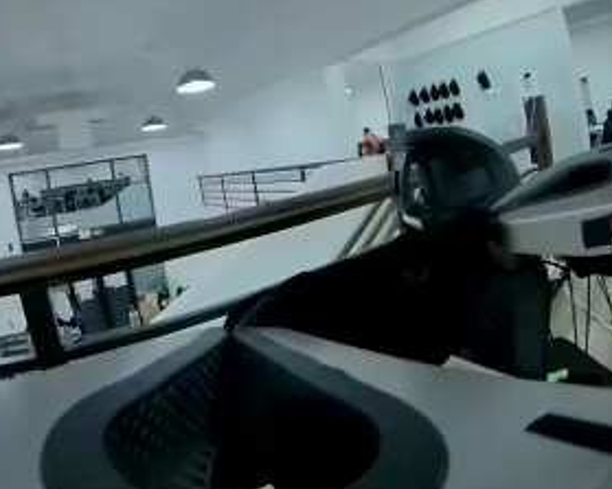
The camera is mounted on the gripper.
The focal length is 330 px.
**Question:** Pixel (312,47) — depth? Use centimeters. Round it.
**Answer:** The depth is 359 cm.

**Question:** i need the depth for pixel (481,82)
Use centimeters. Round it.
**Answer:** About 403 cm from the camera.

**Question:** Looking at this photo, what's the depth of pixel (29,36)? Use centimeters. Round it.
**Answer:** About 244 cm.

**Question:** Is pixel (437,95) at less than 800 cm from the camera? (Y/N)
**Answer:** Y

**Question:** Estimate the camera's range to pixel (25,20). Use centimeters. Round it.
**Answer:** Approximately 217 cm.

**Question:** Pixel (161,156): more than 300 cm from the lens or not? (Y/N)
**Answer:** Y

